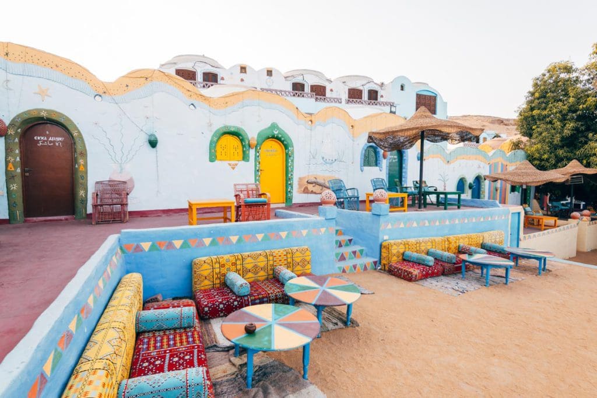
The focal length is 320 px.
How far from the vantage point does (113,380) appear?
2.14 metres

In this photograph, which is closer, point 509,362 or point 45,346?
point 45,346

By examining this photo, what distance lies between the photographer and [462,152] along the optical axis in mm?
14445

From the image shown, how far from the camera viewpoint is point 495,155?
15.9m

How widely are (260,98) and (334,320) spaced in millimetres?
6975

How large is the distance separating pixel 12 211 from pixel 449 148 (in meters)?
15.6

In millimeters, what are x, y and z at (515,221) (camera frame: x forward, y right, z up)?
(10195, 6963, -710)

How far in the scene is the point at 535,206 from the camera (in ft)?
57.8

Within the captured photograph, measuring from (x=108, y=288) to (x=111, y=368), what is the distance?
4.74 feet

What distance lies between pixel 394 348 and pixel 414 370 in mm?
455

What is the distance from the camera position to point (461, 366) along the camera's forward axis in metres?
3.54

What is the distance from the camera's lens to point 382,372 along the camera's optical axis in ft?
11.2

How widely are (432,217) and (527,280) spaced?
2.33 m

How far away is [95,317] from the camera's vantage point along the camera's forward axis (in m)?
2.80

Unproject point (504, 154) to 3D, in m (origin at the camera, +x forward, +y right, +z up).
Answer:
(16.25, 10.53, 2.29)

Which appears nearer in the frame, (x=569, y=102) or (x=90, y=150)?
(x=90, y=150)

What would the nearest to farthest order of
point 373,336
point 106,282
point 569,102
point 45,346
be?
point 45,346 → point 106,282 → point 373,336 → point 569,102

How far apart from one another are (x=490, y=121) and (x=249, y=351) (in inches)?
1743

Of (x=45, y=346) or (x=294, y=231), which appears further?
(x=294, y=231)

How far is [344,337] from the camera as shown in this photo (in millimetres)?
4125

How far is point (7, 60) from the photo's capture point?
6.46 meters

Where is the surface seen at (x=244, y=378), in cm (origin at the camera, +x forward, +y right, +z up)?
(321, -54, -181)

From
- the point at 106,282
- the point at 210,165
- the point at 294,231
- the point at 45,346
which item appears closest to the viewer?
the point at 45,346
